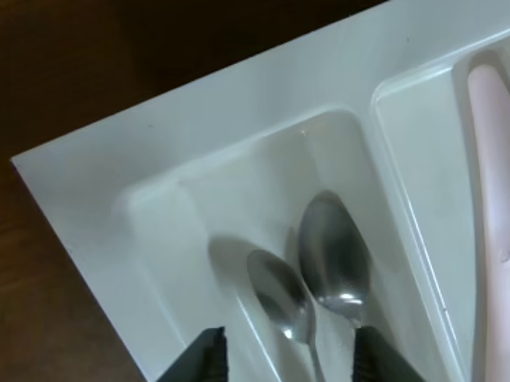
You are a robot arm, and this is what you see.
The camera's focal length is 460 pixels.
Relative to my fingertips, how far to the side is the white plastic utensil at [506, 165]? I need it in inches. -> 3.4 in to the right.
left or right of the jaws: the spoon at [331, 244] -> Right.
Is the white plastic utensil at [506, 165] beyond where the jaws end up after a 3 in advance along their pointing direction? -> Yep.
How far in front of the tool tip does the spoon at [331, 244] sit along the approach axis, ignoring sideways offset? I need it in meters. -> 0.086 m.
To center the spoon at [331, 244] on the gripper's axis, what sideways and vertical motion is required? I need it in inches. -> 0.6 in to the right, 1.2 in down.
